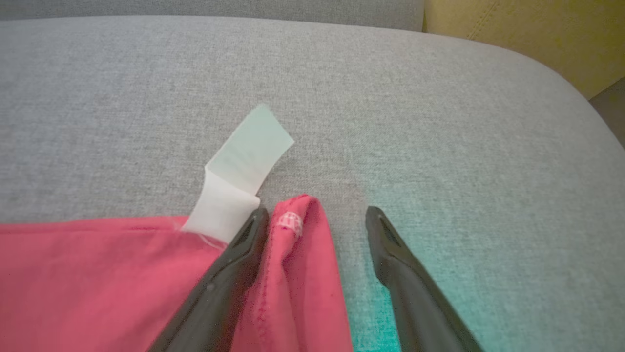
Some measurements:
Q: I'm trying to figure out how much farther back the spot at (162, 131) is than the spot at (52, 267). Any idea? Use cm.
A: 3.6
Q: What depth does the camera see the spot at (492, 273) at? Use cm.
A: 10.5
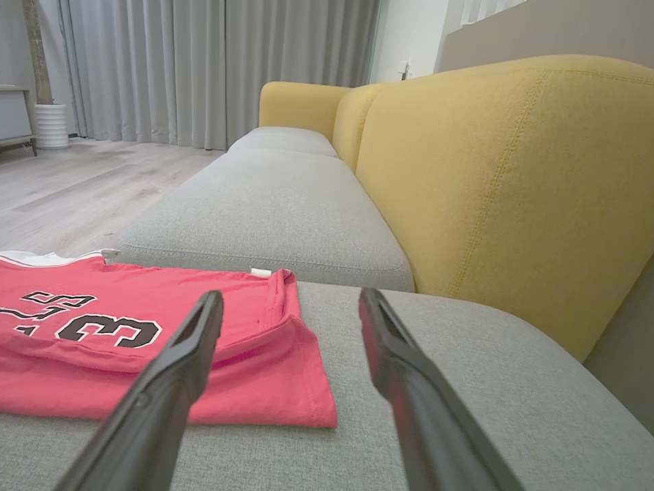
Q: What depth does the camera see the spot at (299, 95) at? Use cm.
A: 256.2
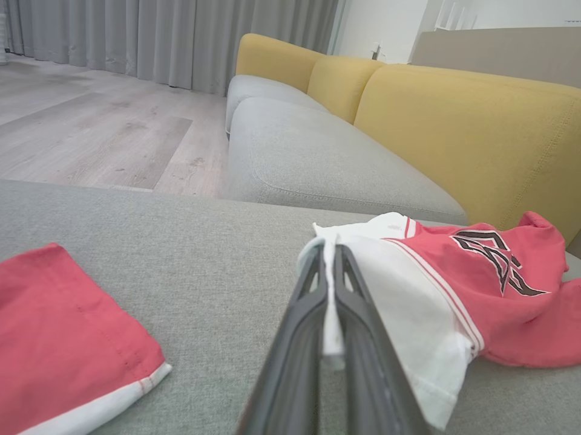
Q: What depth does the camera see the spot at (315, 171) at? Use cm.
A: 61.4
